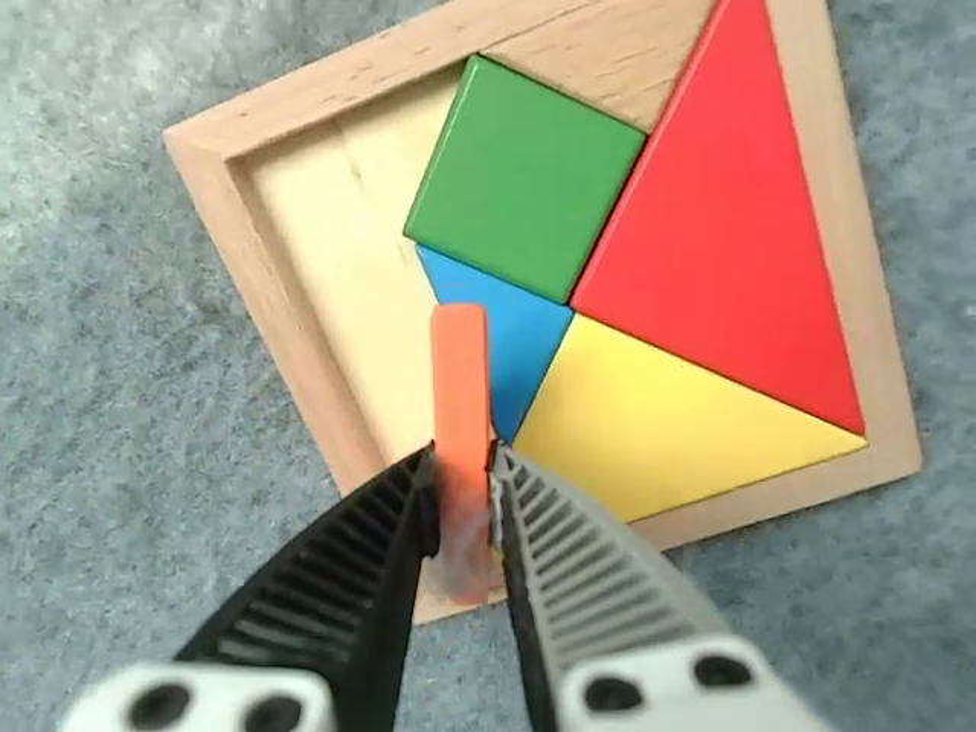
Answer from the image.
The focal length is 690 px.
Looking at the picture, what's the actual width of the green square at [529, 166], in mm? ~34 mm
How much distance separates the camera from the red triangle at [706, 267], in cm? ~13.3 cm
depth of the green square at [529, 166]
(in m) ~0.128 m
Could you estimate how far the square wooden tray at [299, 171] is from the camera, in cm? ~13.8 cm
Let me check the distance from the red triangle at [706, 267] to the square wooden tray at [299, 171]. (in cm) ~8.2 cm
